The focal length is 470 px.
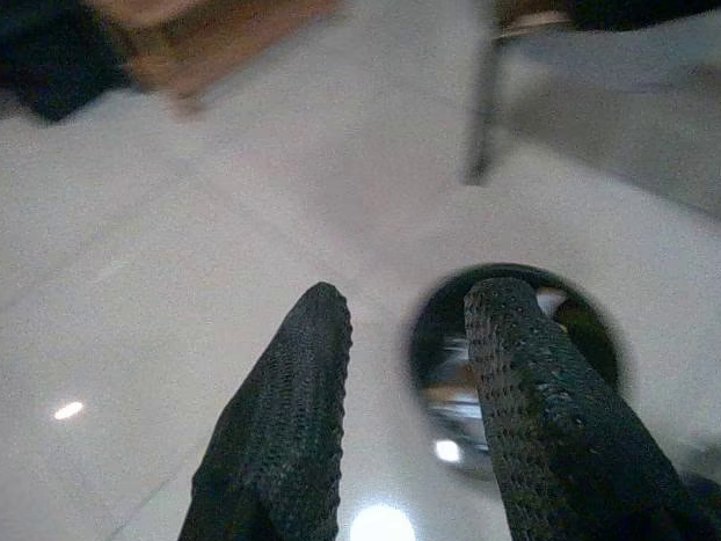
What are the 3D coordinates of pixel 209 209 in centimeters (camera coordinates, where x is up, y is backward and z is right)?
(13.0, -100.6, -32.0)

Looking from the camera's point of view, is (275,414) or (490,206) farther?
(490,206)

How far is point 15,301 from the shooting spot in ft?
3.111

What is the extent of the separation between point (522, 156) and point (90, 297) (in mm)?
919

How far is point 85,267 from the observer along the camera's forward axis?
3.179ft

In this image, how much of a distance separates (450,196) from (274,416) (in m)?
0.929

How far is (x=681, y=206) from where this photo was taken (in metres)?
0.895

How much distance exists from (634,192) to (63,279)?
1.154m

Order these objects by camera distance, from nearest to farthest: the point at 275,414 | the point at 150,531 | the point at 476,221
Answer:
the point at 275,414
the point at 150,531
the point at 476,221

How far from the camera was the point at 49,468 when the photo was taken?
0.786m

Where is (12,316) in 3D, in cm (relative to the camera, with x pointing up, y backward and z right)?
(-9.1, -93.1, -68.2)

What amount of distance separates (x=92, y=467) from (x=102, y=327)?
0.252m

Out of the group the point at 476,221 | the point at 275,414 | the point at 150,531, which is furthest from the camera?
the point at 476,221

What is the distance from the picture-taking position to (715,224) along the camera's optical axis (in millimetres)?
873

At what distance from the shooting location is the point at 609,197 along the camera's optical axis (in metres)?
0.918

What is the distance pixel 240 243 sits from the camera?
3.130ft

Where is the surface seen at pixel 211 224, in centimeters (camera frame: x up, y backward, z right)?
(9.6, -98.4, -30.8)

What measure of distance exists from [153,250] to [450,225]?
601 mm

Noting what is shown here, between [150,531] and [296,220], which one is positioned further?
[296,220]

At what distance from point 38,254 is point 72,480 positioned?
1.591 feet

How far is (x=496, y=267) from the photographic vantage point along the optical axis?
2.018 ft

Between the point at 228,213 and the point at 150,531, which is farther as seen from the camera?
the point at 228,213

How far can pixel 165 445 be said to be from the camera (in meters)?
0.781
